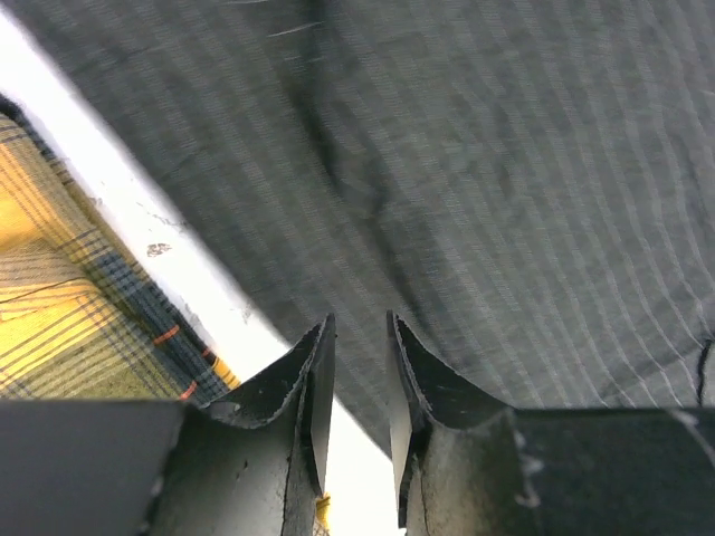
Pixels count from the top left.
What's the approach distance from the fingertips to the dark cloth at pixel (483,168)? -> 8.3 cm more.
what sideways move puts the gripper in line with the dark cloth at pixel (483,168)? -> 5.6 cm to the right.
